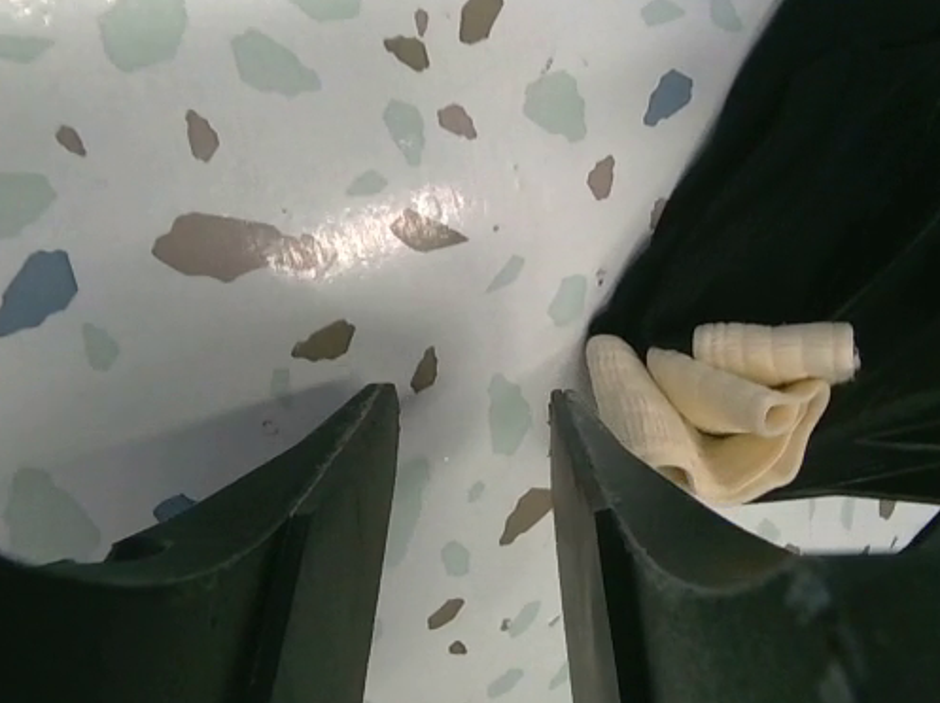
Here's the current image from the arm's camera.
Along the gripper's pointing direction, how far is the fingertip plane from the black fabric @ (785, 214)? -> 0.073 metres
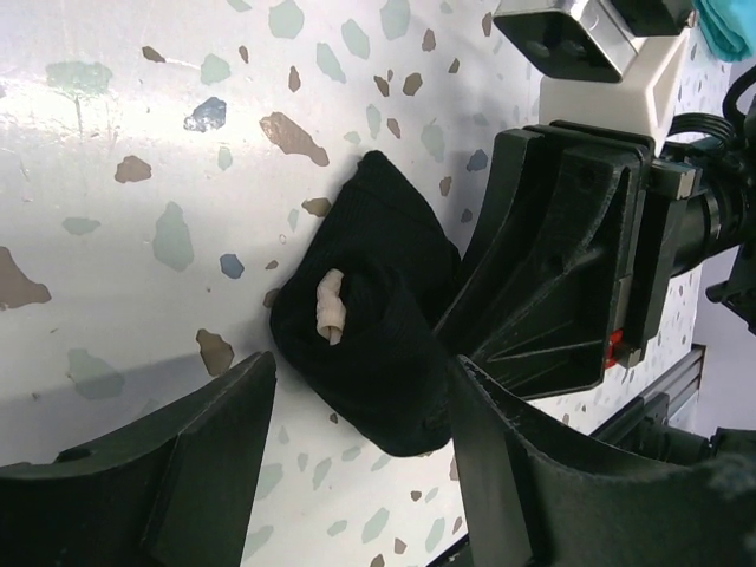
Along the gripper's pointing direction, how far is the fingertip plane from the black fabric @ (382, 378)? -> 0.005 metres
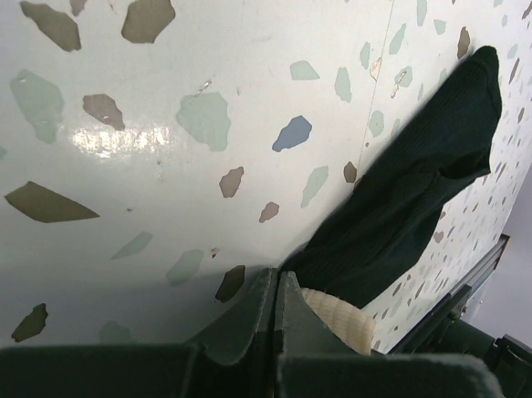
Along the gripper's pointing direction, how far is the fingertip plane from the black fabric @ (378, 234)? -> 0.037 metres
